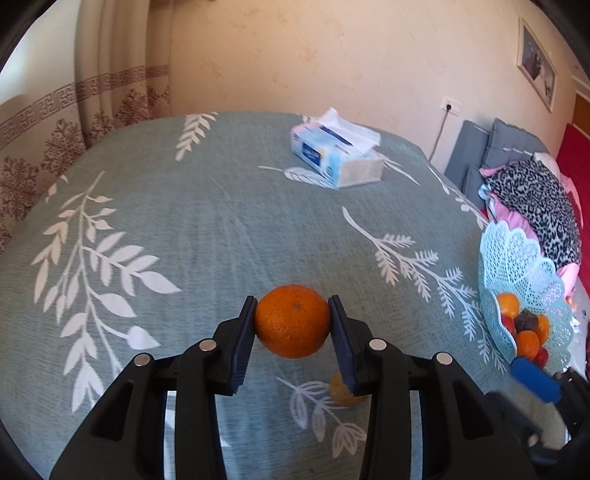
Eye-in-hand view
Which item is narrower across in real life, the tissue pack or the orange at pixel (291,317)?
The orange
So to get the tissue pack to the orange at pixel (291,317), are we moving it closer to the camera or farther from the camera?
Closer
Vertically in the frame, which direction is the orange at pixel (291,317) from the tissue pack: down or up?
Down
